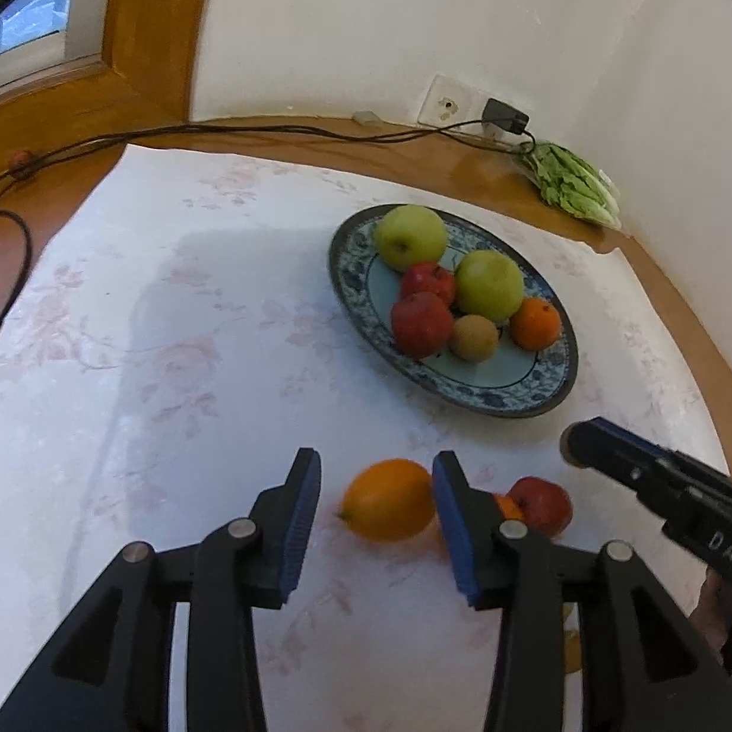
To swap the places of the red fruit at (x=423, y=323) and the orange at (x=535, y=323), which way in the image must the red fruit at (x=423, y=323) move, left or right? Right.
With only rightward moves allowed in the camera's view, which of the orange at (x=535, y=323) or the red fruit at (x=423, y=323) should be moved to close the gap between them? The red fruit.
